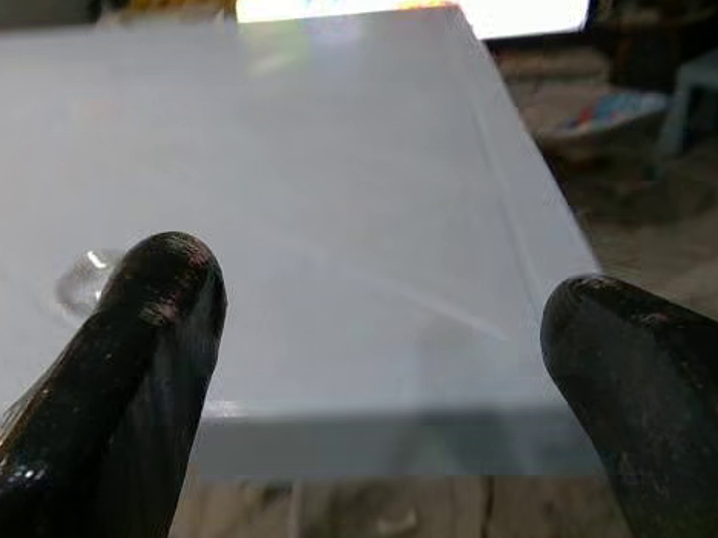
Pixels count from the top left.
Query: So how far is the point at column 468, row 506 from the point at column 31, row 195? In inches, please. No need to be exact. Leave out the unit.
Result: 32
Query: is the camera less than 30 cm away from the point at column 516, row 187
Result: nope
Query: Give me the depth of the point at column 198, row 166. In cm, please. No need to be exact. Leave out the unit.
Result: 46
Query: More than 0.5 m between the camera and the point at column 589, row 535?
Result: yep
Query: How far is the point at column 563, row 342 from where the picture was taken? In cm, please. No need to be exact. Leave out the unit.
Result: 10
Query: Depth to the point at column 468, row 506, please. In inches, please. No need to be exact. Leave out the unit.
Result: 39
